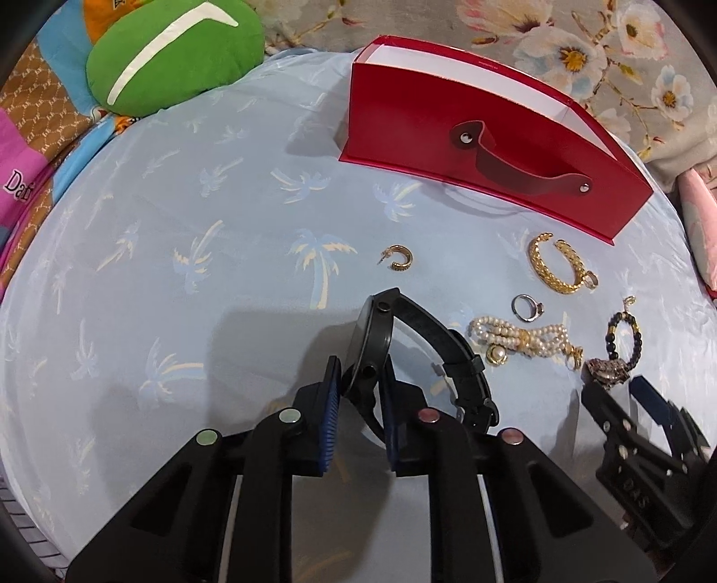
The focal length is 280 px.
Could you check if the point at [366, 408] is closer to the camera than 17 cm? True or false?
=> True
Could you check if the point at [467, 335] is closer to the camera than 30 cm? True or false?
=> True
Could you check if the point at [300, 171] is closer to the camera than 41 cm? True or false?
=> True
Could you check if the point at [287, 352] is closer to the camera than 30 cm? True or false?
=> True
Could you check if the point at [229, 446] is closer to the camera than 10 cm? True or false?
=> True
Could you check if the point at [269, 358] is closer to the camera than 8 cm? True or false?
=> False
